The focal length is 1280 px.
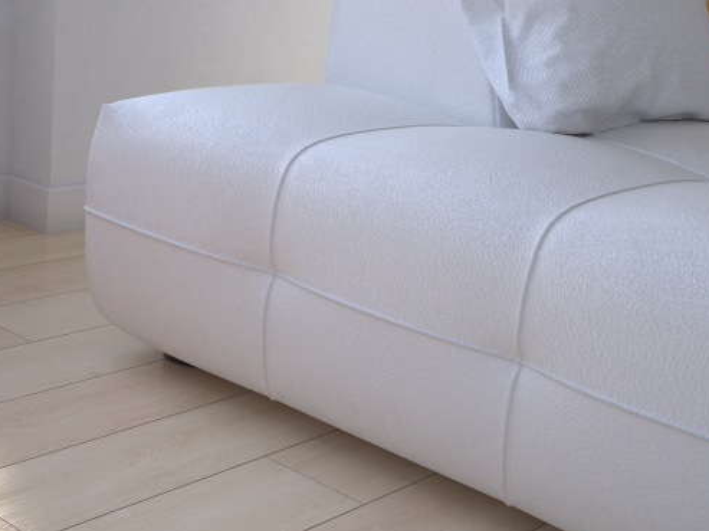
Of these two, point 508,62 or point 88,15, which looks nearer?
point 508,62

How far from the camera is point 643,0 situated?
6.59ft

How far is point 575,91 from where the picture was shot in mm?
1947

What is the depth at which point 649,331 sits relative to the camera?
4.52 feet

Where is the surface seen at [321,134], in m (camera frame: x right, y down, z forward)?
(-0.05, -0.19, 1.80)

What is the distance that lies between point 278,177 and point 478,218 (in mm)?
329

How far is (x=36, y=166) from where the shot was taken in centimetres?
272

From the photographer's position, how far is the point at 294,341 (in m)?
1.75

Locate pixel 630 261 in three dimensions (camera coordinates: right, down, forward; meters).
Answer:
(0.30, 0.00, 1.41)

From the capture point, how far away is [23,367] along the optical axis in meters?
1.97

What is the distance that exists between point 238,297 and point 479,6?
64 cm

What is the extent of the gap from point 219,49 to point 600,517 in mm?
1793

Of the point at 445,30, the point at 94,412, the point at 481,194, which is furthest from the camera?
the point at 445,30

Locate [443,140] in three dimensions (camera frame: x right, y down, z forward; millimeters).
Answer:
(123, -172, 1753)

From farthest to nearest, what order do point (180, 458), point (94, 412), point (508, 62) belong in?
1. point (508, 62)
2. point (94, 412)
3. point (180, 458)

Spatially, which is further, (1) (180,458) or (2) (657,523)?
(1) (180,458)

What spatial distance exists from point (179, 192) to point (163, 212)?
5cm

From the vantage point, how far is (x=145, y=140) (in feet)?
6.22

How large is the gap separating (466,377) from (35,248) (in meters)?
1.31

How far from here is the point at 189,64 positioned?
2.90 metres

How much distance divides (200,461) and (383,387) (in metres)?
0.27

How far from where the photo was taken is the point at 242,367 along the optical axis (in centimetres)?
184

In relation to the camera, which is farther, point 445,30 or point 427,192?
point 445,30
